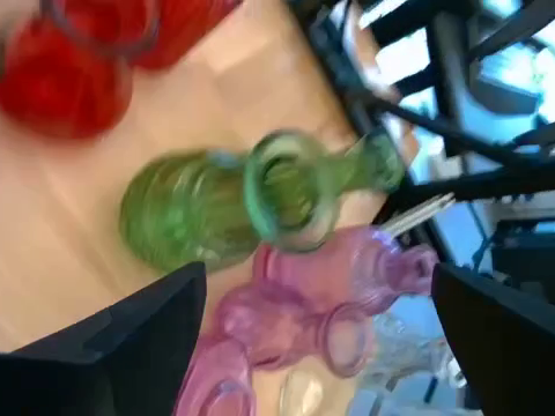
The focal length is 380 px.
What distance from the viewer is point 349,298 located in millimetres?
215

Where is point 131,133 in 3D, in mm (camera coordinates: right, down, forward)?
(-94, -48, 241)

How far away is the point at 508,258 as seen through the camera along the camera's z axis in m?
2.909

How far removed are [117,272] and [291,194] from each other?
0.430 ft

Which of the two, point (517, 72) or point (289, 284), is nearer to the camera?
point (289, 284)

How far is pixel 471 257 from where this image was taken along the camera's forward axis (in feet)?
9.103

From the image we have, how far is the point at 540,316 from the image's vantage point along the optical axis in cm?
7.1

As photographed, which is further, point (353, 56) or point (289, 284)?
point (353, 56)

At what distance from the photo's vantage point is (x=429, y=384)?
0.871 feet

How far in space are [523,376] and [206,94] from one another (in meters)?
0.263

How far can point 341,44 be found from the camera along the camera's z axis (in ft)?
1.977

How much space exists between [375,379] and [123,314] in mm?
269

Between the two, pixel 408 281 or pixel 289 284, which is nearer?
pixel 408 281

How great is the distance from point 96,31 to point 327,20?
1.731 ft

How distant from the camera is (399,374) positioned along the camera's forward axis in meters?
0.279

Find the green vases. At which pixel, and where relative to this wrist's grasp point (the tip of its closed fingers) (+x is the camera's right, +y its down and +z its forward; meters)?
(199,214), offset (-0.048, -0.017, 0.065)

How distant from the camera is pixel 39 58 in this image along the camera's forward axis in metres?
0.169

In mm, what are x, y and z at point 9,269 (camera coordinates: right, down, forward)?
(-138, 32, 193)
